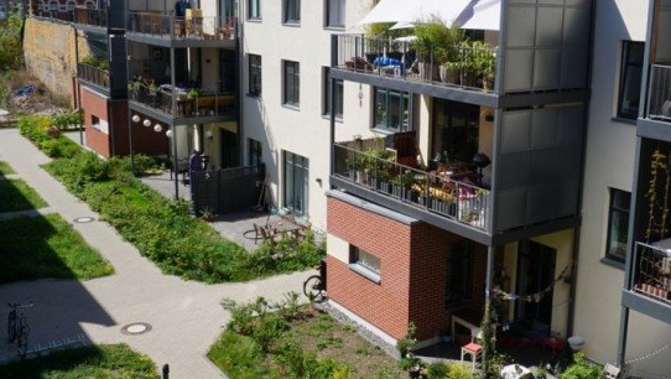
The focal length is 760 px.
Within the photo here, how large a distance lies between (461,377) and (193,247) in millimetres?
10058

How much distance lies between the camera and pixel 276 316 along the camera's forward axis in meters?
16.8

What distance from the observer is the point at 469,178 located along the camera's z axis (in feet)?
49.4

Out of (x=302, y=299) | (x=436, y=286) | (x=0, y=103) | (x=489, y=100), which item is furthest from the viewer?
(x=0, y=103)

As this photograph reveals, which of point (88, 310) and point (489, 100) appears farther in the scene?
point (88, 310)

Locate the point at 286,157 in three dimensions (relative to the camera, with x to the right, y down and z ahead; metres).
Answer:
(-1.52, -1.01, 24.25)

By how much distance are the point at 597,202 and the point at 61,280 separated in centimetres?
1312

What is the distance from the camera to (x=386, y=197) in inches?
620

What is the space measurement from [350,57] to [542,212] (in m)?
7.39

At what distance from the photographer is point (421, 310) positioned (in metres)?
15.2

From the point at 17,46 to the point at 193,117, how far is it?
37.6m

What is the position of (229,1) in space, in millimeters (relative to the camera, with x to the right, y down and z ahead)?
(-3639, -6511, 26556)

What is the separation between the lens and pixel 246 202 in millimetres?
25284

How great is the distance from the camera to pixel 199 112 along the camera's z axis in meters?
26.0

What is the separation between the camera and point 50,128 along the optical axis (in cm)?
3752

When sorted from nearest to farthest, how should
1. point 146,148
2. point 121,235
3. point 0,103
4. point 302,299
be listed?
point 302,299 → point 121,235 → point 146,148 → point 0,103

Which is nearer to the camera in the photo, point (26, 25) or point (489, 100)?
point (489, 100)

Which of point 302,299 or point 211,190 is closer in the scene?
point 302,299

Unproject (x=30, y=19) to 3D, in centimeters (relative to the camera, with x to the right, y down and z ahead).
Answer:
(-2051, -1156, 5330)

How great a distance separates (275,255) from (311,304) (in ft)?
10.4

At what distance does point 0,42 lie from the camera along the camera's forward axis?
57.5 meters

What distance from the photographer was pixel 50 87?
4990 cm

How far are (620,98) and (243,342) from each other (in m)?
8.80
